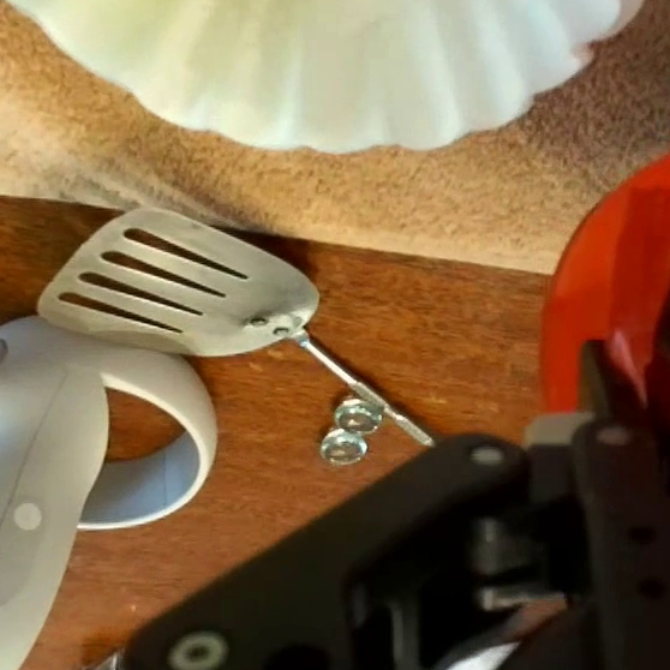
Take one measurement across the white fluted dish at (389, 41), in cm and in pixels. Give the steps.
Actual size ≈ 13.5 cm
Opposite edges: (23, 10), (635, 10)
Size in the image = 635 − 23 = 612 px
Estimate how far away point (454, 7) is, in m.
0.22
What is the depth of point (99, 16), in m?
0.20
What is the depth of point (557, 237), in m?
0.31
